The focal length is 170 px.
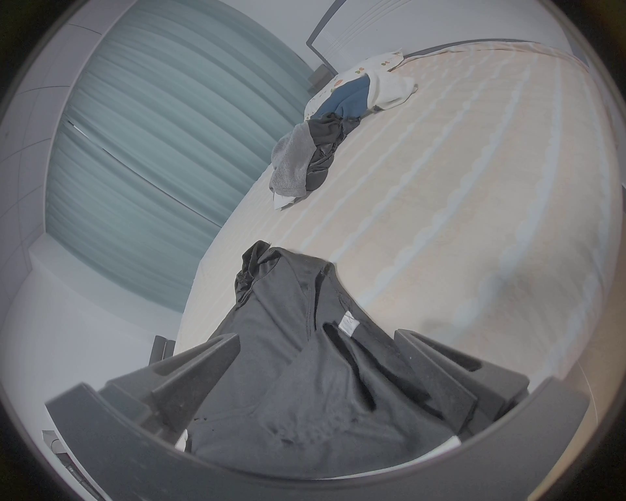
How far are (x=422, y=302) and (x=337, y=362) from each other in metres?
0.098

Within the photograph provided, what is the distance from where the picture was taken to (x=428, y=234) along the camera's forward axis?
14.7cm

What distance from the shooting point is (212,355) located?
63 millimetres

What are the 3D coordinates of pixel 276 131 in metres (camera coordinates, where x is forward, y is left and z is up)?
(1.281, 0.315, 1.041)

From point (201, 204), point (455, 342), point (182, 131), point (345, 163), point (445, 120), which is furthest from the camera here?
point (201, 204)

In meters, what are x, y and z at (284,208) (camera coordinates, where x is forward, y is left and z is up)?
(0.445, 0.076, 0.111)

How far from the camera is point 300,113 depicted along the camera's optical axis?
126.0cm

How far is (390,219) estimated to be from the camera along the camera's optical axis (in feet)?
0.624

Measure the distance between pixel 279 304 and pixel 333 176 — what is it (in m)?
0.273

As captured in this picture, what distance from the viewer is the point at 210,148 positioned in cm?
117.3

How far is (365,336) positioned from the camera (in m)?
0.143

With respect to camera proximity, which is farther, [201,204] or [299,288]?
[201,204]

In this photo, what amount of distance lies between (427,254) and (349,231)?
0.363ft

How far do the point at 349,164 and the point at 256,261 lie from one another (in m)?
0.286

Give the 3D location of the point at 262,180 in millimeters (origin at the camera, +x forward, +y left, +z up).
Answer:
(984, 312, 436)

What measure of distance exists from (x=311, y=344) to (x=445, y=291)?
146 millimetres

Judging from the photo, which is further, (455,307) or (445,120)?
(445,120)

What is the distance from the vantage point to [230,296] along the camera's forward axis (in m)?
0.425

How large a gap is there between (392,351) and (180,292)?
8.595 ft

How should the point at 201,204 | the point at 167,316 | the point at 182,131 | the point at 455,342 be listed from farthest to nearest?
the point at 167,316 → the point at 201,204 → the point at 182,131 → the point at 455,342

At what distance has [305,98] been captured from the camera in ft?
3.928

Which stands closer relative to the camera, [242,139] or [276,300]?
[276,300]

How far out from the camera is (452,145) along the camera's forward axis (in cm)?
16.1
